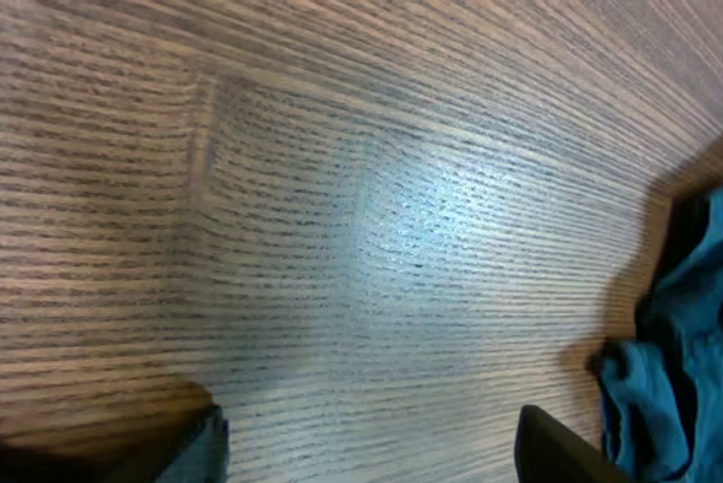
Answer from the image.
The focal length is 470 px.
claw tip to the dark blue garment at column 719, row 386 distance	7 in.
